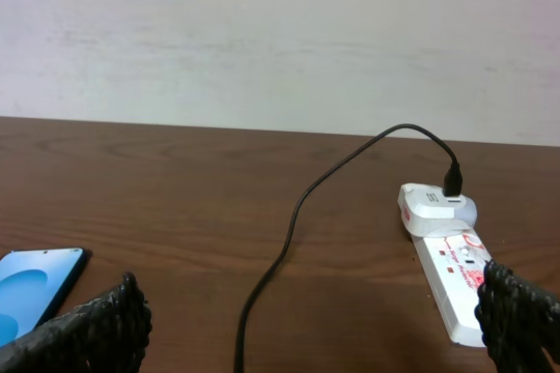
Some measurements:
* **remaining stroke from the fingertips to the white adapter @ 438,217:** 8 inches
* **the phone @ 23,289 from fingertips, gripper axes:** 10 inches left, 5 inches down, 6 inches forward
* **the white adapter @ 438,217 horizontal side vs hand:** Right
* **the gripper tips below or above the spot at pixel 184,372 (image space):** Above
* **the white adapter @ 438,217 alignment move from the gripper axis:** 5 inches right, 4 inches down
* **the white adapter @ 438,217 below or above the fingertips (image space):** Above
